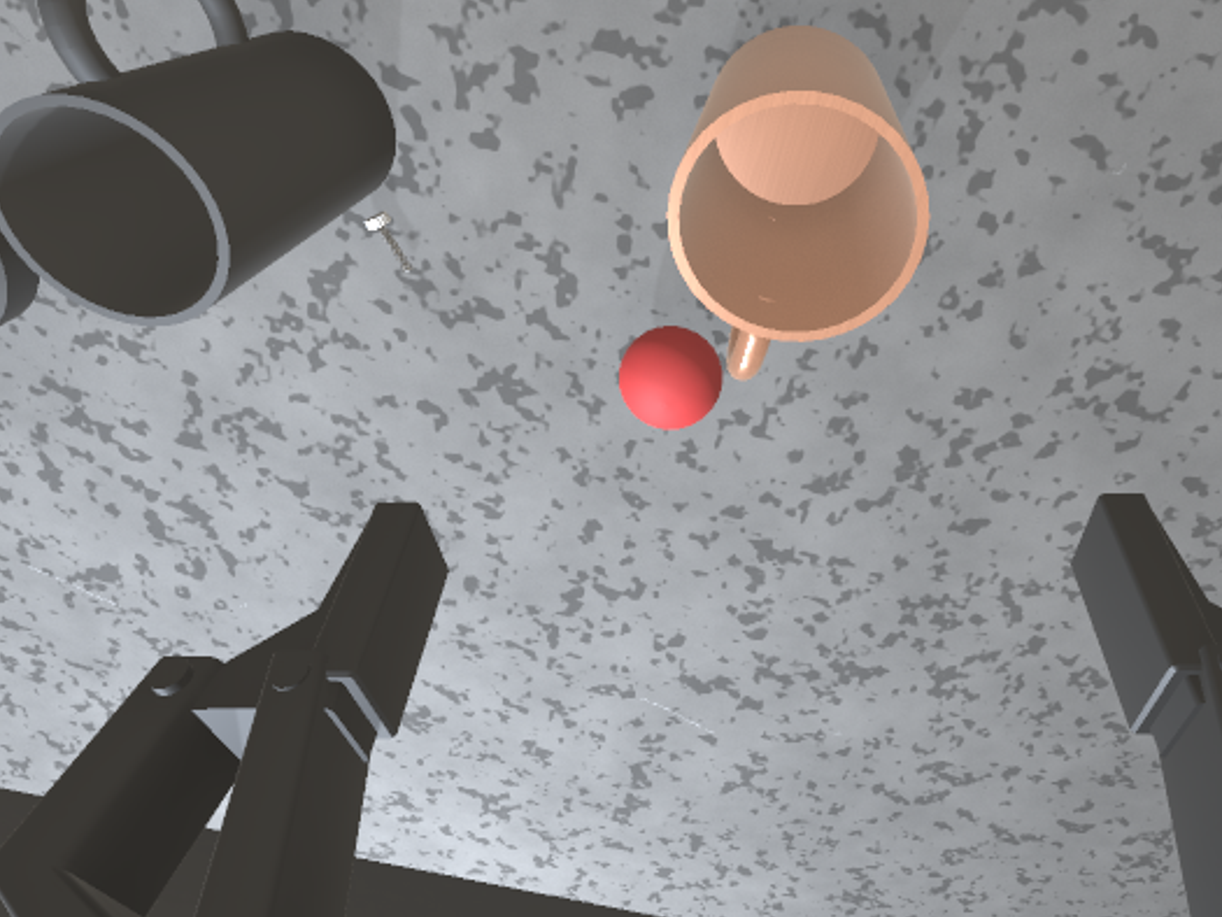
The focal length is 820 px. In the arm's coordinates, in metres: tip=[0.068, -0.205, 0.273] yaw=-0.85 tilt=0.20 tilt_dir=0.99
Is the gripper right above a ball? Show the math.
Ball: pixel (671, 378)
Spot straight below the gripper: (780, 157)
Error right in the image ~ -0.041 m
Error up in the image ~ -0.074 m
Image right, in the arm's axes = (cos(yaw), sin(yaw)) = (cos(-0.85), sin(-0.85)) = (0.660, -0.751)
Image up, in the arm's axes = (-sin(yaw), cos(yaw)) = (0.751, 0.660)
Move = error right * image right + error up * image up = -0.041 * (0.660, -0.751) + (-0.074) * (0.751, 0.660) = (-0.083, -0.018) m
Target = tip + move = (0.068, -0.205) + (-0.083, -0.018) = (-0.015, -0.223) m
Distance to move = sqrt((-0.083)**2 + (-0.018)**2) = 0.085 m
Lined up (within 0.02 m)? 0.085 >= 0.02, so no
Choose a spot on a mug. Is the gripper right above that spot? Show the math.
Mug: pixel (797, 196)
Spot straight below the gripper: (780, 157)
Error right in the image ~ 0.006 m
Error up in the image ~ -0.014 m
Image right, in the arm's axes = (cos(yaw), sin(yaw)) = (cos(-0.85), sin(-0.85)) = (0.660, -0.751)
Image up, in the arm's axes = (-sin(yaw), cos(yaw)) = (0.751, 0.660)
Move = error right * image right + error up * image up = 0.006 * (0.660, -0.751) + (-0.014) * (0.751, 0.660) = (-0.007, -0.014) m
Target = tip + move = (0.068, -0.205) + (-0.007, -0.014) = (0.061, -0.219) m
Distance to move = sqrt((-0.007)**2 + (-0.014)**2) = 0.016 m
Lined up (within 0.02 m)? 0.016 < 0.02, so yes
